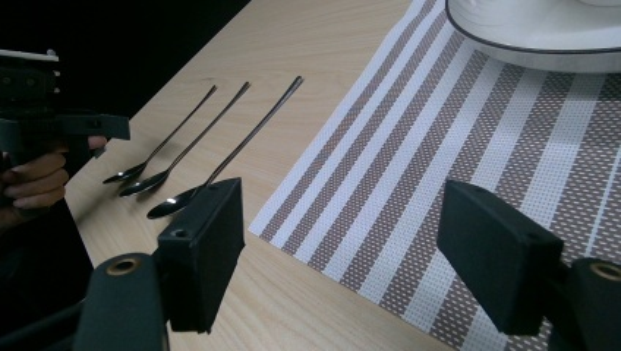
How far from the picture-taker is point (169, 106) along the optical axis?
503mm

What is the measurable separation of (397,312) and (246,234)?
0.11 meters

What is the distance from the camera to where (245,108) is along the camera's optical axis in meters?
0.34

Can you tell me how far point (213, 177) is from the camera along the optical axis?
0.28 metres

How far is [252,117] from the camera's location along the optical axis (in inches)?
12.33

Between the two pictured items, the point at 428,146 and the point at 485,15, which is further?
the point at 485,15

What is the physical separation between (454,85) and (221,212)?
16.7cm

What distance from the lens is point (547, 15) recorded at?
175mm

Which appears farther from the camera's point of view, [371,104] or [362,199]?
[371,104]

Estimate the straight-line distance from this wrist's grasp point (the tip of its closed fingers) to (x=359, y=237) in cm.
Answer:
5.5

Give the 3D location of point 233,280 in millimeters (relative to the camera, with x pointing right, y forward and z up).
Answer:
(-45, 187, -62)

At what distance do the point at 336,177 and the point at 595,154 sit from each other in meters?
0.12

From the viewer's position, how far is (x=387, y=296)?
0.437ft

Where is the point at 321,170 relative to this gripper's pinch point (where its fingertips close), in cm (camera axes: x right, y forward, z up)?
(-0.1, 9.5, 1.0)

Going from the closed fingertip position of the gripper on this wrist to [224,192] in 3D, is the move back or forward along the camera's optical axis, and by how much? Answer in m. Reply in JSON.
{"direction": "back", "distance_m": 0.022}

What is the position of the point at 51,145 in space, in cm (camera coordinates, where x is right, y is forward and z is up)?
(-27.0, 33.1, 3.1)

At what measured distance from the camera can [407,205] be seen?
6.13 inches

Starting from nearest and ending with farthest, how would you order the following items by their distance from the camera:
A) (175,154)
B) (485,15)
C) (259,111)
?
(485,15) < (259,111) < (175,154)

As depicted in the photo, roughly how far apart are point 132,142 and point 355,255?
448 mm

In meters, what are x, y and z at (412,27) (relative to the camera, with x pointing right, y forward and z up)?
(0.083, 0.258, 0.121)

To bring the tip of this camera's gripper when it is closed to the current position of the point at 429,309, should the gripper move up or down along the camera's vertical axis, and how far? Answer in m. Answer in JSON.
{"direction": "down", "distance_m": 0.045}

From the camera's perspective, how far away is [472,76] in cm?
18.7

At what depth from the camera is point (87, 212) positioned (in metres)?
0.40

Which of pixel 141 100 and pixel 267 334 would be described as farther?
pixel 141 100

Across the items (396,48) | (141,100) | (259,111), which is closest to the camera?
(396,48)

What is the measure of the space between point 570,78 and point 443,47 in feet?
0.28
